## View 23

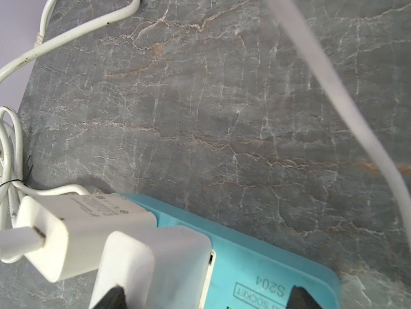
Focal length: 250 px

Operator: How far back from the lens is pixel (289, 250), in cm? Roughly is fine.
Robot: 14
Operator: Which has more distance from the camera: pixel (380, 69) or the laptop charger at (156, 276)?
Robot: pixel (380, 69)
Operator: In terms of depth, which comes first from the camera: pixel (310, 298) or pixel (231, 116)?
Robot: pixel (310, 298)
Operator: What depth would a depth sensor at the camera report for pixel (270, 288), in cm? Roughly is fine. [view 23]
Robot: 11
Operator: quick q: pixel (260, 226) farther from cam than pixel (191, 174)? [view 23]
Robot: no
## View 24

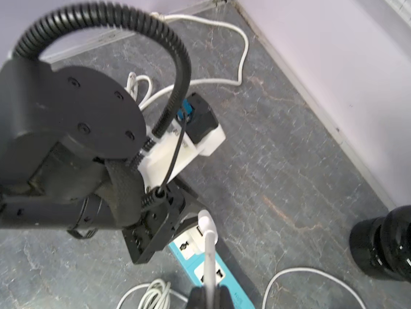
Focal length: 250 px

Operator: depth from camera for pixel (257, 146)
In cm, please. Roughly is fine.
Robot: 46
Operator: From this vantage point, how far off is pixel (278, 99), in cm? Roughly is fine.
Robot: 51
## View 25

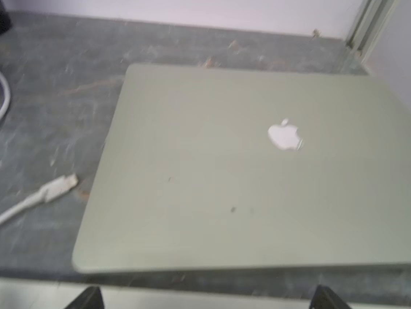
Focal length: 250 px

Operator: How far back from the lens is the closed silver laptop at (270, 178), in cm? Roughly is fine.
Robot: 18
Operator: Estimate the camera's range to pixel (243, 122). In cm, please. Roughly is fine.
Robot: 22
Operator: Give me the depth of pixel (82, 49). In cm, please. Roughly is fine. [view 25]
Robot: 31
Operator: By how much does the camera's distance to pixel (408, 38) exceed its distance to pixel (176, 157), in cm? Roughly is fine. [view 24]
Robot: 16
